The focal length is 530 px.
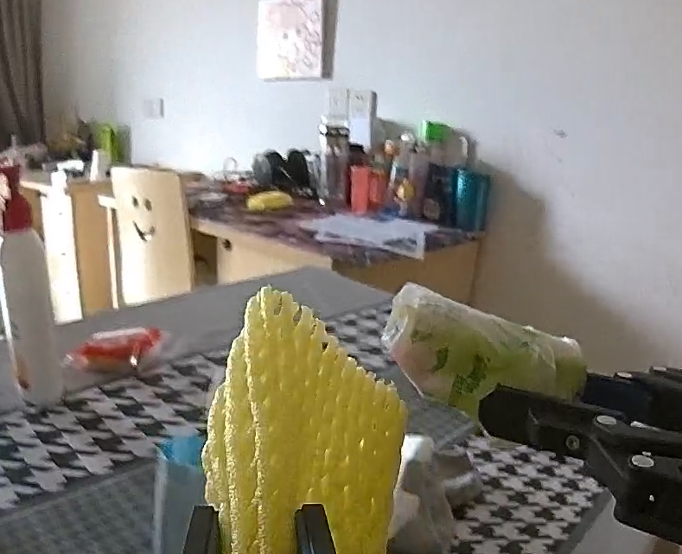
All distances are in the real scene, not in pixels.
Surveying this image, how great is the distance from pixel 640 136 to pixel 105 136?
90.07 inches

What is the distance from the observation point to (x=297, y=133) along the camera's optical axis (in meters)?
1.652

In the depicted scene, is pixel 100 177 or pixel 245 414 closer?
pixel 245 414

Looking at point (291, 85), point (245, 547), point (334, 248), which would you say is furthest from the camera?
point (291, 85)

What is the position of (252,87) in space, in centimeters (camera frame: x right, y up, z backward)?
(-27.9, 66.4, -175.3)

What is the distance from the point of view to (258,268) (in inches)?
40.28

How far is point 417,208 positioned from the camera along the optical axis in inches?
50.64

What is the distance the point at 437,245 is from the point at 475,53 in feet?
1.795

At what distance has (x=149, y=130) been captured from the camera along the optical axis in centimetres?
224.2

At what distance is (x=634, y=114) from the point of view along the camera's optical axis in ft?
3.301

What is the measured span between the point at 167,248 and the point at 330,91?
0.712 meters

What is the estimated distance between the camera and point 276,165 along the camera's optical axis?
56.08 inches

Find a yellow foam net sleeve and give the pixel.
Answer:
(302, 438)

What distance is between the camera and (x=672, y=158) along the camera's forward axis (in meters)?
0.966

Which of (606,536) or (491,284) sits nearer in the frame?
(606,536)

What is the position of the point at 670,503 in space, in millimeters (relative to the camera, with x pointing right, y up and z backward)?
(86, -50, -107)

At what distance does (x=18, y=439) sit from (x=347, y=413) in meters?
0.306

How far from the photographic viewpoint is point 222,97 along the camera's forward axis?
1866mm
